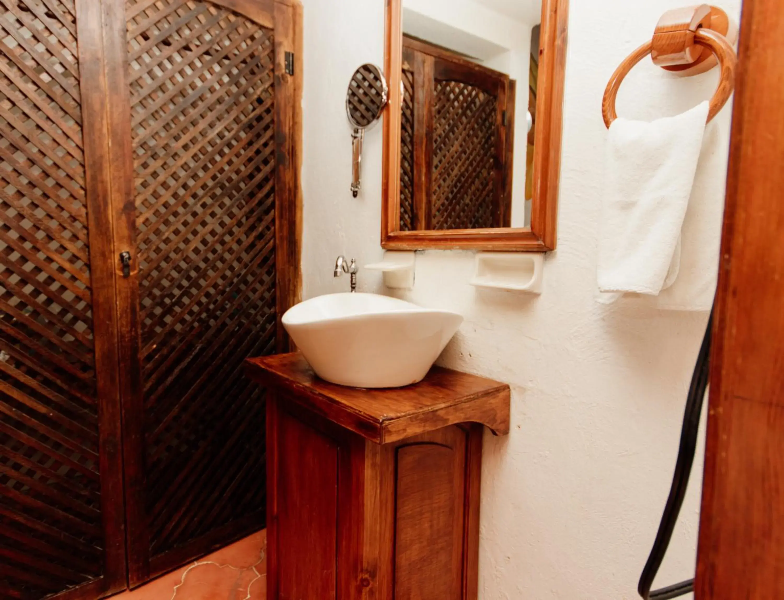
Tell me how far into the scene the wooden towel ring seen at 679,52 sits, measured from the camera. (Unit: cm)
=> Roughly 77.2 cm.
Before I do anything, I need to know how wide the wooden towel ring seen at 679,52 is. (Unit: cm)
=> I'd say 18.1 cm.
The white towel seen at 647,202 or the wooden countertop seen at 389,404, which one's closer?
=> Should be the white towel.
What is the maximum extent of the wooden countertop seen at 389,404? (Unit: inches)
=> around 19.9 in
